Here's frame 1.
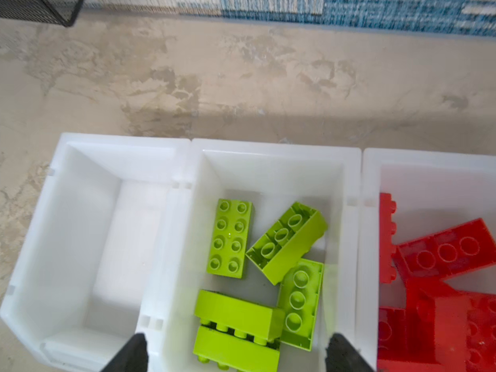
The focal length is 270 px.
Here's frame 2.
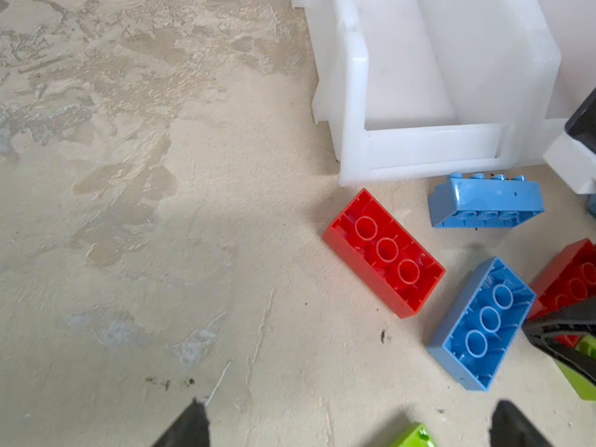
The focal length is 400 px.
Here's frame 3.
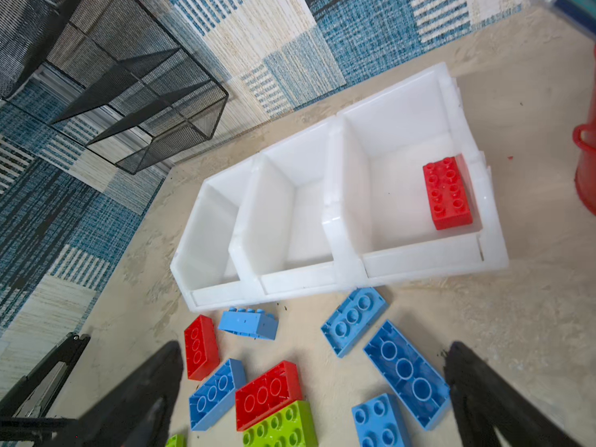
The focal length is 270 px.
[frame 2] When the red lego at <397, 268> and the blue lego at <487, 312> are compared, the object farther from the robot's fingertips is the blue lego.
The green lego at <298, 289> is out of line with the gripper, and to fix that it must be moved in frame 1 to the left.
